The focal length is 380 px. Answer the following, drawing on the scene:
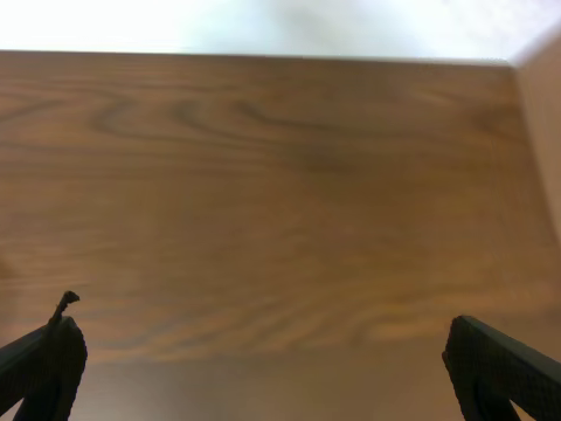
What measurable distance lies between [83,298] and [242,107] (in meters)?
0.276

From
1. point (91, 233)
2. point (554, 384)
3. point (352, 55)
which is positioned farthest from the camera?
point (352, 55)

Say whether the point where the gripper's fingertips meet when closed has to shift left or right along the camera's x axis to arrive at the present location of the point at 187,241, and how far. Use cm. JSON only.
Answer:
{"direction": "left", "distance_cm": 9.5}

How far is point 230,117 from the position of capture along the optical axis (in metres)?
0.452

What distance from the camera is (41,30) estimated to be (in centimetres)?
39.2

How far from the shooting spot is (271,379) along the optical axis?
0.383 meters

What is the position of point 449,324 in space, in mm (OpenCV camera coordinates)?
(188, 127, 431)

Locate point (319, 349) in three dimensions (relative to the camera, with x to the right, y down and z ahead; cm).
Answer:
(4.1, 14.5, 39.9)

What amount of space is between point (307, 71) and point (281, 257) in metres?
0.242

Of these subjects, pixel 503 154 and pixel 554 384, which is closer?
pixel 554 384

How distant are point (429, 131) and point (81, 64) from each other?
1.435 ft

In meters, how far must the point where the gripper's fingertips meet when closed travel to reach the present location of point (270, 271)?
0.318

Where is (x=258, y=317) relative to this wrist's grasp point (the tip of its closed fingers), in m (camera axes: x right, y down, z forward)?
(-0.018, 0.077, 0.301)

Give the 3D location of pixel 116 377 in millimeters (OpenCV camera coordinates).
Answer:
(-159, 161, 357)

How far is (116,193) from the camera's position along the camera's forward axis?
0.404 m

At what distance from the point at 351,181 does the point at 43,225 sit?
342 mm

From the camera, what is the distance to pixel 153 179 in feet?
1.362

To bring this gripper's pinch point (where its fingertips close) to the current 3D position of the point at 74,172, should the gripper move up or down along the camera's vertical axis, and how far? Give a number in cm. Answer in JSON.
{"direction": "up", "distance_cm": 7.6}

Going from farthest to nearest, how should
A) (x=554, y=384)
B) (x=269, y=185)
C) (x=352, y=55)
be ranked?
(x=352, y=55) > (x=269, y=185) > (x=554, y=384)

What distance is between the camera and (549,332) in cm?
45.0

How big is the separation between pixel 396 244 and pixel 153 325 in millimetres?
282

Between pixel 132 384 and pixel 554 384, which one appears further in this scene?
pixel 132 384

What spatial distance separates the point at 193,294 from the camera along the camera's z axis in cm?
39.1

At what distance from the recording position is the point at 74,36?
0.409 meters

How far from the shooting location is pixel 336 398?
0.389 m

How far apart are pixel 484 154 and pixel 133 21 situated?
45.2 centimetres
